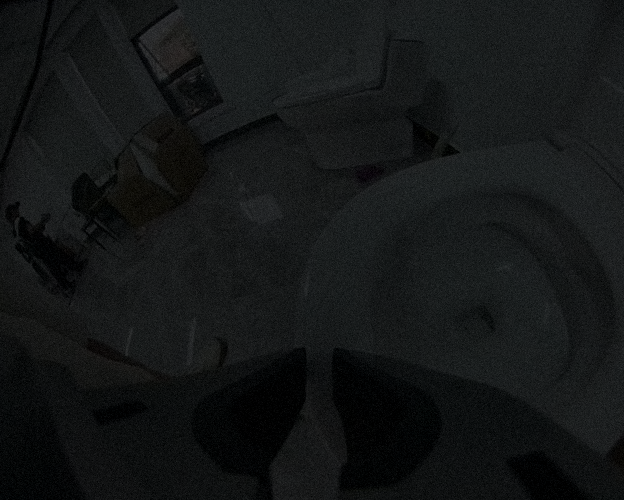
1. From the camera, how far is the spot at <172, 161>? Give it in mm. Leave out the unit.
1271
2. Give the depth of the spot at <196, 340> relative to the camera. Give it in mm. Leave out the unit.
676
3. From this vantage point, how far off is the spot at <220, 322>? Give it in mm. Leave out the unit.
694
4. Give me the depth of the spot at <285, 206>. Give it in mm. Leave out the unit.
984
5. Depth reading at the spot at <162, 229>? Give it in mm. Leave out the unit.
1318
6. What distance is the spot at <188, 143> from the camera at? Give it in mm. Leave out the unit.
1440
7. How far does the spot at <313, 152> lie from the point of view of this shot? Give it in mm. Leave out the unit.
1066
